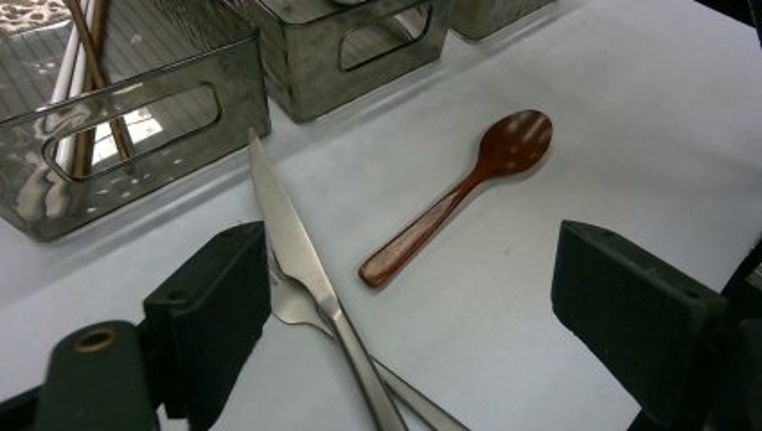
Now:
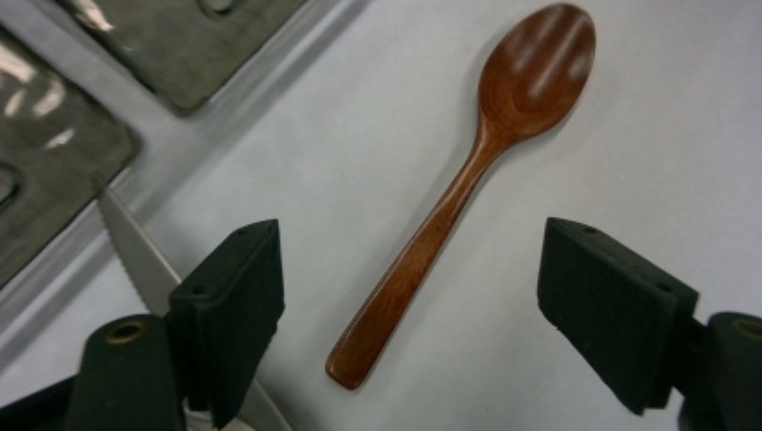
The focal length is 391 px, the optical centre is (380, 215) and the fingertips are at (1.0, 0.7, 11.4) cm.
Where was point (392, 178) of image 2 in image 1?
[419, 181]
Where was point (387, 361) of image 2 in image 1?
[399, 280]
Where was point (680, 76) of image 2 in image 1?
[606, 165]
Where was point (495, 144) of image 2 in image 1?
[486, 171]
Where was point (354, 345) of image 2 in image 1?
[381, 259]
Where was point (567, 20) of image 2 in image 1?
[536, 115]
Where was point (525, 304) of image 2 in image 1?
[497, 268]
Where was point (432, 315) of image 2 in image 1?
[433, 260]
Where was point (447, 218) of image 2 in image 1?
[450, 206]
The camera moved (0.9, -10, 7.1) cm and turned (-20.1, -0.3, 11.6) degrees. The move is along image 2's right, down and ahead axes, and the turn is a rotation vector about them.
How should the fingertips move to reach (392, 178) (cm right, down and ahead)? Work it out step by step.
Same point in image 1: (419, 181)
Lens distortion: small
Corrected for the turn = (419, 181) rotated by (20.1, 0.3, -11.6) degrees = (402, 24)
Shift in y = 24 - 178 = -154 px
Pixels from centre = 24 - 215 = -191 px
Depth = (focal length * move down - pixels from centre * move ahead) / shift = (391 * (-10) - (-191) * 7.1) / (-154) = (-3910 - (-1356.1)) / (-154) = -2553.9 / (-154) = 16.6 cm
Right of the camera = (x - centre x) * depth / focal length = (392 - 380) * 16.6 / 391 = 0.5 cm
Down from the camera = (y - centre y) * depth / focal length = (178 - 215) * 16.6 / 391 = -1.6 cm
From the fingertips = (right, down, depth) - fingertips = (0.5, -1.6, 16.6) - (1.0, 0.7, 11.4) = (-0.5, -2.3, 5.2) cm
Between the fingers? no
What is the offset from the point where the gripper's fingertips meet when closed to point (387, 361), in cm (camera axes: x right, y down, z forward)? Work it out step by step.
Same point in image 1: (399, 280)
Lens distortion: small
Corrected for the turn = (399, 280) rotated by (20.1, 0.3, -11.6) degrees = (400, 137)
Shift in y = 137 - 361 = -224 px
Pixels from centre = 137 - 215 = -78 px
Depth = (focal length * move down - pixels from centre * move ahead) / shift = (391 * (-10) - (-78) * 7.1) / (-224) = (-3910 - (-553.8)) / (-224) = -3356.2 / (-224) = 15.0 cm
Right of the camera = (x - centre x) * depth / focal length = (387 - 380) * 15.0 / 391 = 0.3 cm
Down from the camera = (y - centre y) * depth / focal length = (361 - 215) * 15.0 / 391 = 5.6 cm
From the fingertips = (right, down, depth) - fingertips = (0.3, 5.6, 15.0) - (1.0, 0.7, 11.4) = (-0.7, 4.9, 3.6) cm
Between the fingers? no
